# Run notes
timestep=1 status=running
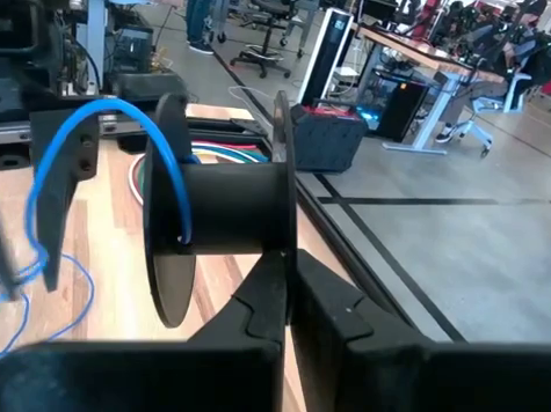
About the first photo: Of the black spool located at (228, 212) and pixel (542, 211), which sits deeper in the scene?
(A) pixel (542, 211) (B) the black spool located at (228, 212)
(A)
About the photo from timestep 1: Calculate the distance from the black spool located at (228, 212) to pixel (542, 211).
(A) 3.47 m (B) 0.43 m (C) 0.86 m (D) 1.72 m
(A)
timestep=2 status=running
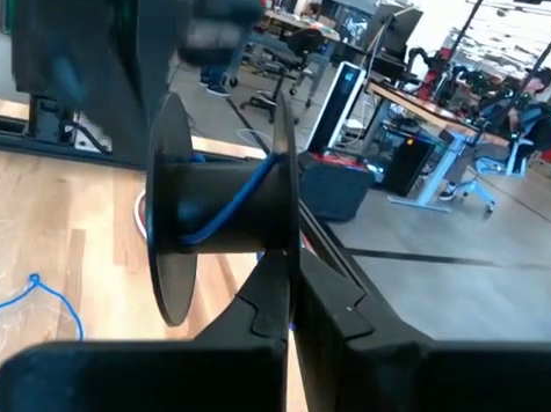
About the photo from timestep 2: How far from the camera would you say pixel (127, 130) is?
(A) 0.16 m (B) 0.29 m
(A)
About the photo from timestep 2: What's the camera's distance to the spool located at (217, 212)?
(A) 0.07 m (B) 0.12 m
(B)
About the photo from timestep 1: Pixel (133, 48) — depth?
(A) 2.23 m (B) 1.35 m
(A)
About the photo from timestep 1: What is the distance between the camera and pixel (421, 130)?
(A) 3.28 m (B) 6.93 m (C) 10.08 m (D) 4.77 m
(A)
